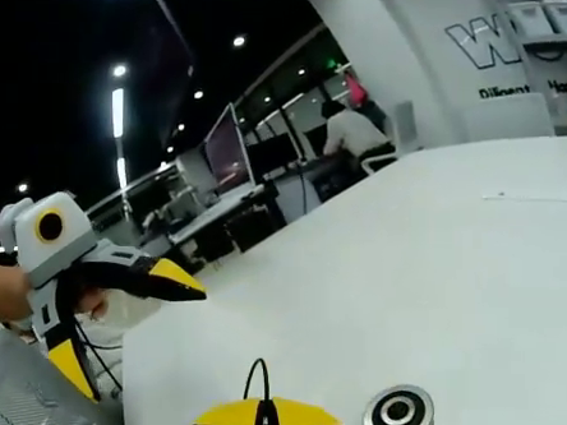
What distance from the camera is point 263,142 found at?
8.496ft

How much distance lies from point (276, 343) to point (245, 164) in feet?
1.624

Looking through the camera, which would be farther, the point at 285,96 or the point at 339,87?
the point at 285,96

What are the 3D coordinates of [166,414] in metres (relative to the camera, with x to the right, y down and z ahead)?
(-0.112, 0.189, 0.187)

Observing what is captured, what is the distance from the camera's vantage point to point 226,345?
0.899 feet

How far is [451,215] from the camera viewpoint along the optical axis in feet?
1.159

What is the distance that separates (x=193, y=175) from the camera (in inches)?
170.78

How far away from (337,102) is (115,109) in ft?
7.464

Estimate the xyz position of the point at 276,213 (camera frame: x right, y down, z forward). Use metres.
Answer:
(-0.022, 0.004, 0.837)

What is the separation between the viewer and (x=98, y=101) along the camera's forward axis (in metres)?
2.297

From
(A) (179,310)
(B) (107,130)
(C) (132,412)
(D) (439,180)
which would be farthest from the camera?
(B) (107,130)

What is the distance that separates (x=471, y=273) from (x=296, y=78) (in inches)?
153.32

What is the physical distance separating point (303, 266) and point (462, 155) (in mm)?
637

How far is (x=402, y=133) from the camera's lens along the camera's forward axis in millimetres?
1694

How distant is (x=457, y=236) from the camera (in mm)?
289

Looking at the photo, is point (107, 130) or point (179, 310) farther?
point (107, 130)

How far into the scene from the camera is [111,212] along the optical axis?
387.3 cm

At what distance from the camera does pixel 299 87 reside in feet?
11.866

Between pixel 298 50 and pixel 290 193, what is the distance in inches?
93.33

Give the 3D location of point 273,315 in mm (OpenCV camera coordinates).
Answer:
(-11, 121, 299)

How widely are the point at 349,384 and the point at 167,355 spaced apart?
25.5 cm

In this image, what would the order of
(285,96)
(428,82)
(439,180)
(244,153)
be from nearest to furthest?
(439,180) < (244,153) < (428,82) < (285,96)

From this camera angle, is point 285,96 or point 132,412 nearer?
point 132,412
